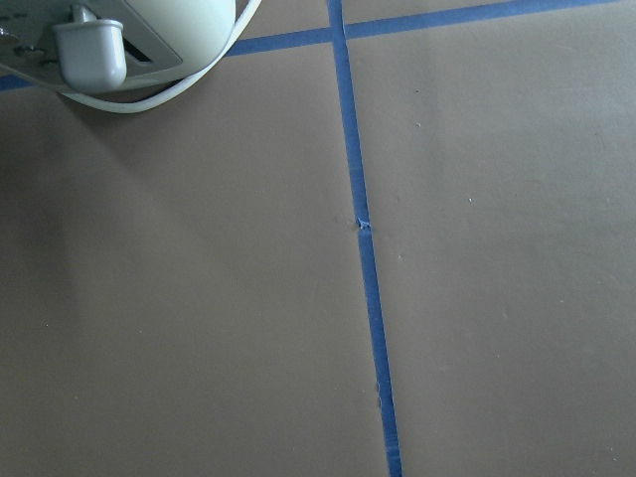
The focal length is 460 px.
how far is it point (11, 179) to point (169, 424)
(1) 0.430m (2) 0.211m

2

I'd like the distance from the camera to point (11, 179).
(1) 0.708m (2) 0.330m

2

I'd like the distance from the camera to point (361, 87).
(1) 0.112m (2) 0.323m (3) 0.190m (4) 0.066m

2

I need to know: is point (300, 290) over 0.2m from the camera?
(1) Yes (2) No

1

